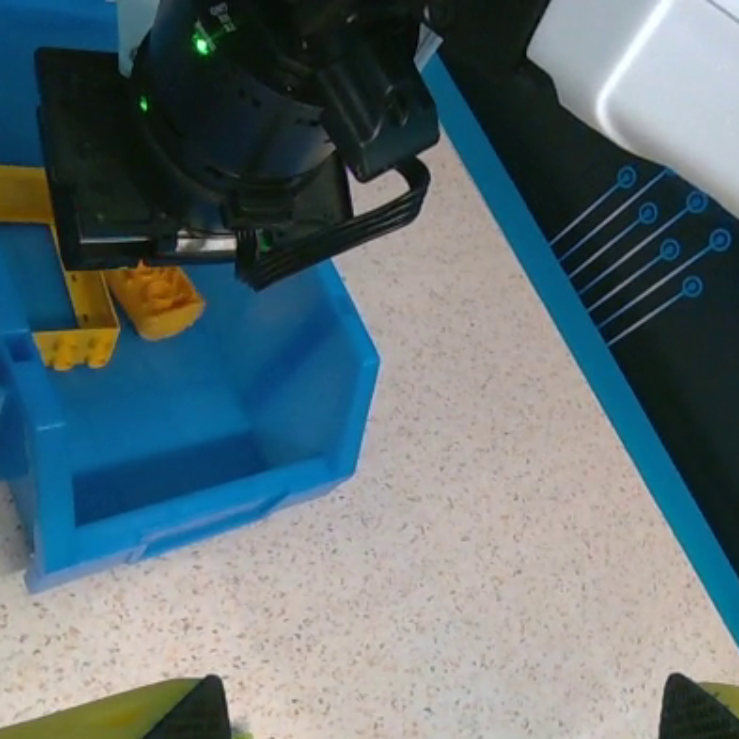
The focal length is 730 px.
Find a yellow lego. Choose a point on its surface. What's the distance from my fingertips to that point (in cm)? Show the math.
Where the fingertips would meet: pixel (446, 719), depth: about 9.3 cm
Yellow lego: pixel (158, 296), depth: about 37.1 cm
Ahead = object depth - fingertip depth = 37.1 - 9.3 = 27.8 cm
Right of the fingertips: about -14.2 cm
Down from the fingertips: about -11.3 cm
Straight-line distance = sqrt(ahead^2 + right^2 + down^2) = sqrt(27.8^2 + (-14.2)^2 + (-11.3)^2) = 33.2 cm
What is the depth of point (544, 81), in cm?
13.1
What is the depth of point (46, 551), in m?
0.272
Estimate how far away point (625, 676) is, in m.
0.504
